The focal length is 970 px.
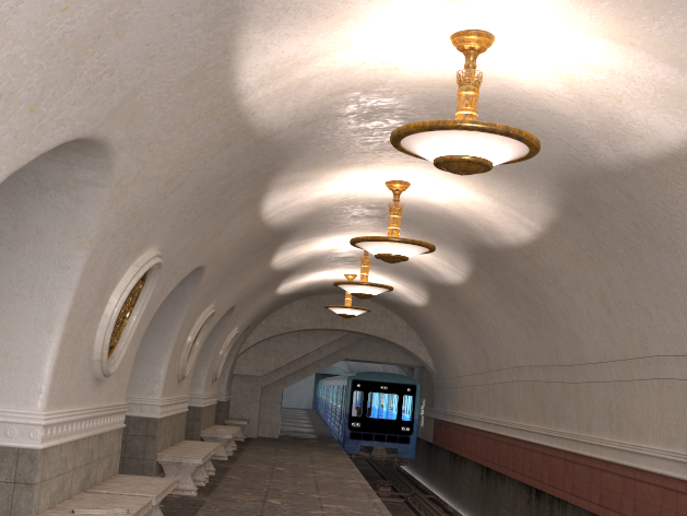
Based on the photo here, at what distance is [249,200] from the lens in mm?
10162

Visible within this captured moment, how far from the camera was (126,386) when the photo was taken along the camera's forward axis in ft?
32.6

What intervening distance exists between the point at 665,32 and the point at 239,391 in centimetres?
2213

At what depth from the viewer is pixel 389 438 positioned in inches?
1104

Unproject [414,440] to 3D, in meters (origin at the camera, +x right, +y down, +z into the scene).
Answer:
(2.07, 5.30, 28.13)

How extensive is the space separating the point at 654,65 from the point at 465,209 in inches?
227

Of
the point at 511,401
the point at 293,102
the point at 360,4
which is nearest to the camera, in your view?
the point at 360,4

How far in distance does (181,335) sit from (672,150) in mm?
7778

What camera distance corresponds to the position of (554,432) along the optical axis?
14054 millimetres

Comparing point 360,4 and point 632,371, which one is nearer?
point 360,4

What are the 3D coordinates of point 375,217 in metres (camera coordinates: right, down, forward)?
(0.45, -0.58, 13.74)

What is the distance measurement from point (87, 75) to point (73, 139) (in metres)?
0.55

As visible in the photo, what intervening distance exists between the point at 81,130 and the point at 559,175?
5241 millimetres

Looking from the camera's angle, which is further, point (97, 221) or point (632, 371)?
point (632, 371)

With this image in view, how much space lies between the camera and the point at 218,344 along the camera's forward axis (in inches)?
749

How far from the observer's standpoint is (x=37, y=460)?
674cm

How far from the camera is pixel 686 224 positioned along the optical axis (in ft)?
26.0

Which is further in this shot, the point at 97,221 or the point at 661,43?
the point at 97,221

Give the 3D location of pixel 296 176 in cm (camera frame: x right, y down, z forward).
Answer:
(-49, -85, 1018)

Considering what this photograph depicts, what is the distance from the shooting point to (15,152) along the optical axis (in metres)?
4.56

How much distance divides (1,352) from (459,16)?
389 centimetres

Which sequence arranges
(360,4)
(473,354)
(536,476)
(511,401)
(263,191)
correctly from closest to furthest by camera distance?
(360,4), (263,191), (536,476), (511,401), (473,354)

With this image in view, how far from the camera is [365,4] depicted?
5893 millimetres
